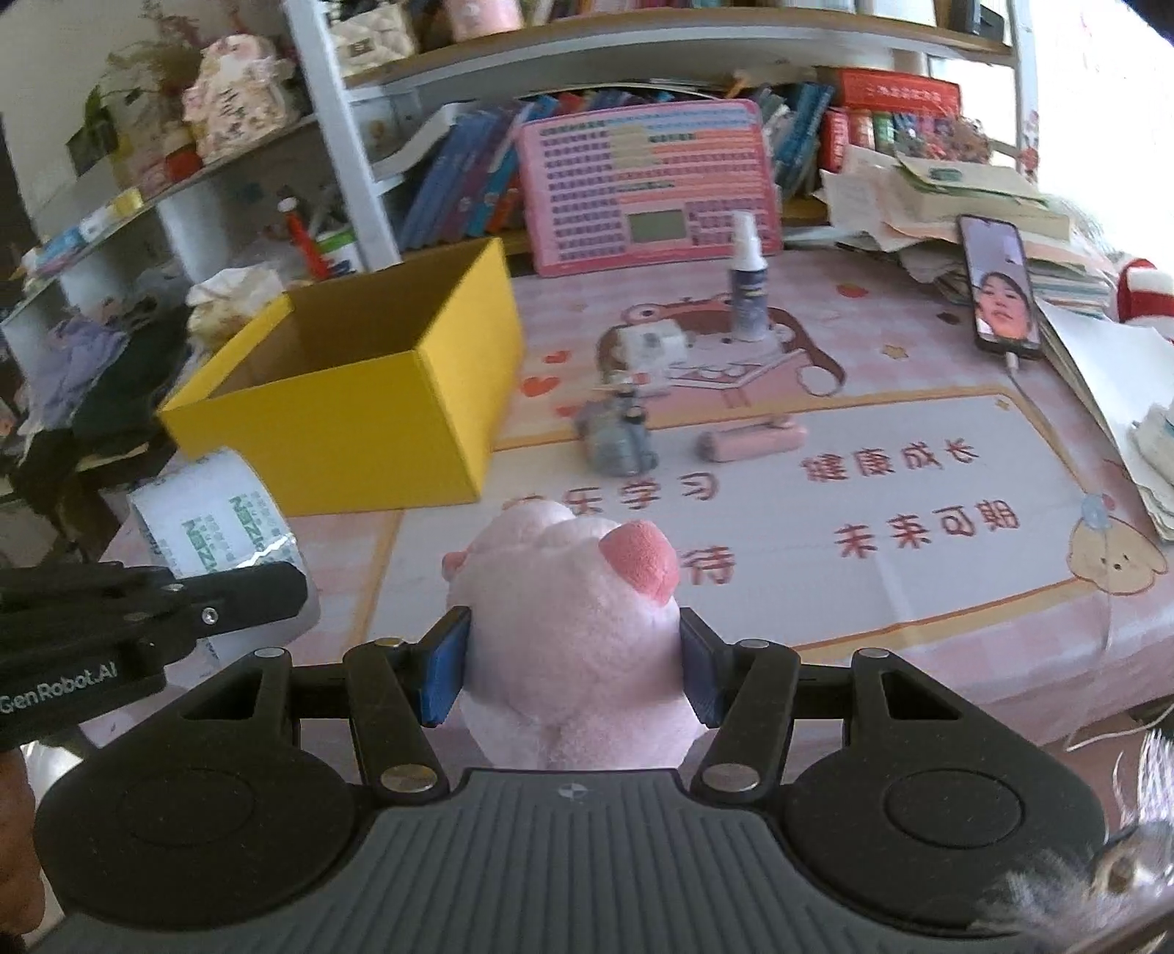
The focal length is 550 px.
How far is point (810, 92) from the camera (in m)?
0.56
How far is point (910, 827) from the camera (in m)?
0.04
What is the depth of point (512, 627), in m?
0.12
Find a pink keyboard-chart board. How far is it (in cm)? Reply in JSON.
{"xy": [629, 183], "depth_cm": 60.7}
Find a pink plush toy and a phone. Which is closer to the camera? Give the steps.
Pink plush toy: at (572, 667), depth ≈ 10.9 cm
Phone: at (1000, 293), depth ≈ 37.3 cm
Compare the depths: 10.9 < 37.3
Closer: pink plush toy
